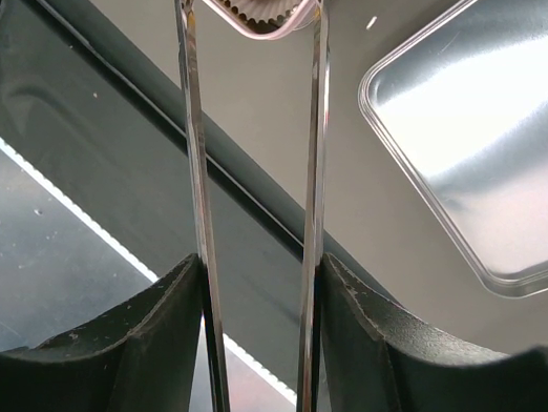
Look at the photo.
Input: Taking depth into account, what's the distance between the spot at pixel (287, 272) and the spot at pixel (348, 348)?
(1) 348 millimeters
(2) 241 millimeters
(3) 502 millimeters
Output: 2
Input: What depth does the camera see the spot at pixel (171, 45) at?
(1) 498 millimeters
(2) 274 millimeters
Output: 2
Input: Is the spot at pixel (154, 230) farther from the camera than the spot at pixel (348, 348), or is it the other way around?
(1) the spot at pixel (154, 230)
(2) the spot at pixel (348, 348)
Output: 1
Input: Can you estimate how far the spot at pixel (171, 45) is from the spot at pixel (154, 230)?
(1) 285 millimeters
(2) 536 millimeters
(3) 81 millimeters
(4) 152 millimeters
Output: 4
